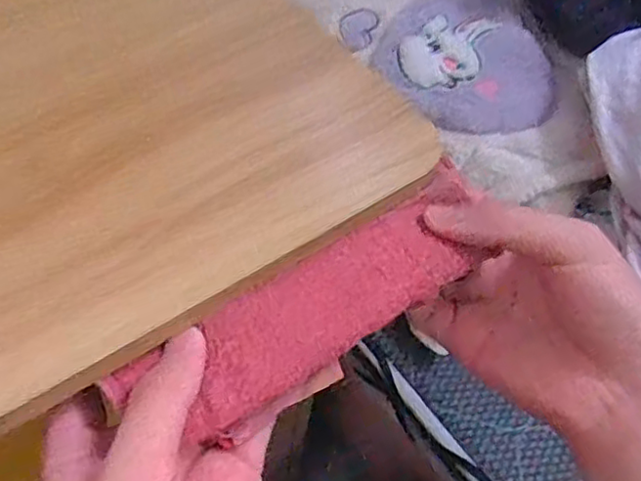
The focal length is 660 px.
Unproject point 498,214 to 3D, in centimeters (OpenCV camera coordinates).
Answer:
(8.2, -1.2, 30.6)

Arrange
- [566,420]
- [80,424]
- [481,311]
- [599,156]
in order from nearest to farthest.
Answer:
[80,424] < [566,420] < [481,311] < [599,156]

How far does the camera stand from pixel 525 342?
0.319 metres

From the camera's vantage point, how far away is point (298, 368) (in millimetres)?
276

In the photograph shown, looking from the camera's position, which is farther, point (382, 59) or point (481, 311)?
point (382, 59)

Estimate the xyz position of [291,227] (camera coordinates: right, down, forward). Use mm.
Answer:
(-13, -6, 292)

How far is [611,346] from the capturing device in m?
0.288

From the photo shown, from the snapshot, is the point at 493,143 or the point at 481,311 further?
the point at 493,143

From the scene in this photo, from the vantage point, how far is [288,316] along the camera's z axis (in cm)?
27.8

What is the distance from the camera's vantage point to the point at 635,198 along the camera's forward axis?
1.767 feet

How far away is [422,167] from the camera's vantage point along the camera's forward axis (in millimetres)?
313

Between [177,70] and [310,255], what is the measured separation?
0.134 metres

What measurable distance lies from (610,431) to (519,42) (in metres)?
0.383

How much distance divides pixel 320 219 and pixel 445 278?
0.210ft

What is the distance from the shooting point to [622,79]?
52.9 centimetres

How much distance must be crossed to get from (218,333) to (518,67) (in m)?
0.412

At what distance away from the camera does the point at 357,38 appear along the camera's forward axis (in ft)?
2.009

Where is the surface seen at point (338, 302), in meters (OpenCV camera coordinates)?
(0.008, 0.026, 0.282)

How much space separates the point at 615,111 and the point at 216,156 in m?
0.358

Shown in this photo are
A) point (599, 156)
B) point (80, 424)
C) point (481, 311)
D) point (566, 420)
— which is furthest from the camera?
point (599, 156)

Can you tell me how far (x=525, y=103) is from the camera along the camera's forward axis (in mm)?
578

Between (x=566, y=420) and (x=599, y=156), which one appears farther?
(x=599, y=156)
